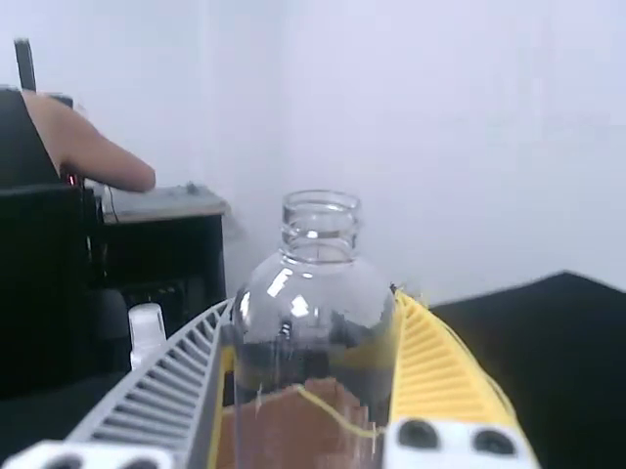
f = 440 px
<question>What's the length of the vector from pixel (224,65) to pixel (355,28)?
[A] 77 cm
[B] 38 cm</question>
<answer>[A]</answer>
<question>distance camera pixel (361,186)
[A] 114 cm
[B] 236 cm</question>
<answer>[A]</answer>
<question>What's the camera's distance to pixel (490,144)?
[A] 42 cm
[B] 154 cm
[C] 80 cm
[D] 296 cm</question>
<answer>[C]</answer>
